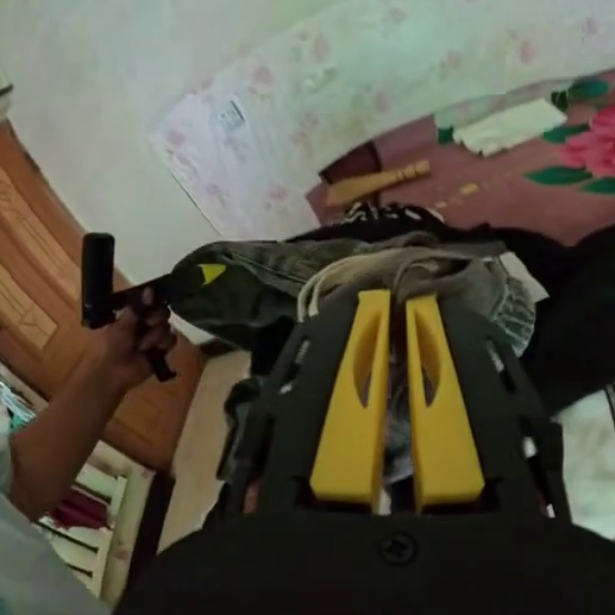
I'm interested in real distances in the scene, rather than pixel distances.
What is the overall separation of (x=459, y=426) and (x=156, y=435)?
198.4 centimetres

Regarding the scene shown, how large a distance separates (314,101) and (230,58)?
328 millimetres

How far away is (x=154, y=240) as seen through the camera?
1594mm

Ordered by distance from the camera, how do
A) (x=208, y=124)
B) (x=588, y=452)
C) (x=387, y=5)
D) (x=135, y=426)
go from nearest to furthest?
(x=588, y=452), (x=387, y=5), (x=208, y=124), (x=135, y=426)

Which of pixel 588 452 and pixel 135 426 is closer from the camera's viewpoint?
pixel 588 452

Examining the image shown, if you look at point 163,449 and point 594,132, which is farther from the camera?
point 163,449

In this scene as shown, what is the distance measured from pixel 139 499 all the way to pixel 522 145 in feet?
7.21

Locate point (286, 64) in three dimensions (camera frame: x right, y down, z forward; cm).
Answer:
(-11.0, -76.6, 91.8)

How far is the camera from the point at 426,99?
2.930 ft

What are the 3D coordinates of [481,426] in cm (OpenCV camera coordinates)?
(3.7, 2.7, 6.5)

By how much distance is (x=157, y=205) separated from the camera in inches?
56.49

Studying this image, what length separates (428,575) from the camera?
4.0 centimetres

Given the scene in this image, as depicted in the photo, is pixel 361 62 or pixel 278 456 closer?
pixel 278 456

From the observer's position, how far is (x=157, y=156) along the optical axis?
4.109 ft

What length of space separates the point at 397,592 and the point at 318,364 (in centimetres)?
5.8

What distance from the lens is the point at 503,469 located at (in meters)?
0.06

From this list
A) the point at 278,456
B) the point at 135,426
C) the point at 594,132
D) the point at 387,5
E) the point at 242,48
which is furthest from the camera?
the point at 135,426

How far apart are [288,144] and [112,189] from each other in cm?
90.0

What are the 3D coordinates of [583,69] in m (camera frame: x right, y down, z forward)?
(0.830, -0.779, 0.642)

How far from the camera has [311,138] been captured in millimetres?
1088

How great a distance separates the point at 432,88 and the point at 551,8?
475 mm

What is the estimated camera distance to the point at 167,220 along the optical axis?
1.49m

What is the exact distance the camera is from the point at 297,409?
0.258 feet
